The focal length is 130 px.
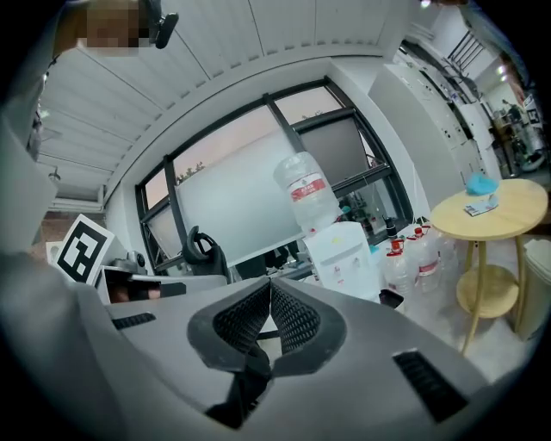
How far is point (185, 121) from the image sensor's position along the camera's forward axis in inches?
48.94

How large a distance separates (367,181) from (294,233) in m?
0.96

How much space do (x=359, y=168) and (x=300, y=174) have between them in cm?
113.3

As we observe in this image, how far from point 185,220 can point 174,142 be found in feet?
3.67

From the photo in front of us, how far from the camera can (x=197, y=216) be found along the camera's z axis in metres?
1.50

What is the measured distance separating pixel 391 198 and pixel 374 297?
4.348ft

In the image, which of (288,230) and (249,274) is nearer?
(288,230)

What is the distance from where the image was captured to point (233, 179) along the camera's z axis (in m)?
1.44

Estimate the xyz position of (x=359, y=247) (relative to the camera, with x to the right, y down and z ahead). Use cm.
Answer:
(44.7, 16.5, 59.6)

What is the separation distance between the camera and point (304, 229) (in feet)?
2.38

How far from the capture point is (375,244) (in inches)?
45.31

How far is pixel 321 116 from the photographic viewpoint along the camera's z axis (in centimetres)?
122.9

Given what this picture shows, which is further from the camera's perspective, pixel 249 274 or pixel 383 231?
pixel 249 274

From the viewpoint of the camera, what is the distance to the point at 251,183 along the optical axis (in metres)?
1.41

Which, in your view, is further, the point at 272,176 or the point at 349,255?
the point at 272,176

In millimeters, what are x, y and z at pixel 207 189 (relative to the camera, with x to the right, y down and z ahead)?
(-807, -320, 1482)

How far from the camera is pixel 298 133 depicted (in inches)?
51.34

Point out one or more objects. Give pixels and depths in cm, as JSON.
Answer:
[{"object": "dispenser", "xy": [344, 256], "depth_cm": 61.6}]
